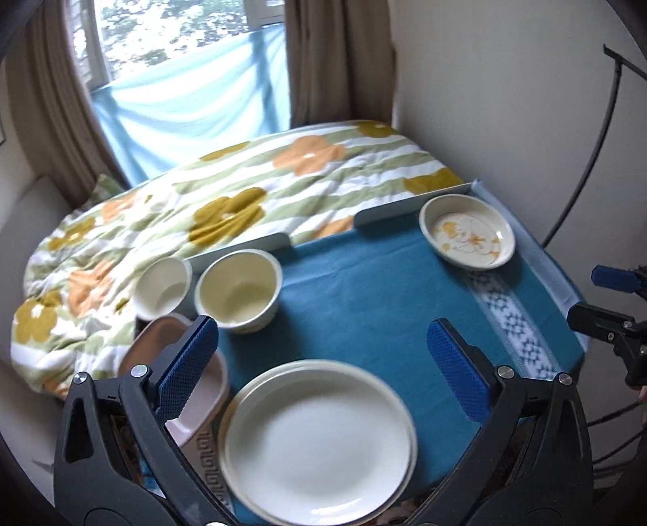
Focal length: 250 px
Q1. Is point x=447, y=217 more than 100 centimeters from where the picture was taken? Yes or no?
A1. No.

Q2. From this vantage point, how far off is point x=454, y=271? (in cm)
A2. Roughly 33.6 centimeters.

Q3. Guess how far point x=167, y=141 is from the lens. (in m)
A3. Roughly 1.119 meters.

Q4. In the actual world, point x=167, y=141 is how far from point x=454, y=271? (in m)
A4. Roughly 1.494 meters.

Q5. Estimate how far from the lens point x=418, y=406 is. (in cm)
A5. Roughly 22.1 centimeters.

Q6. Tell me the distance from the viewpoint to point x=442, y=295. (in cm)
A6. Roughly 31.8 centimeters.

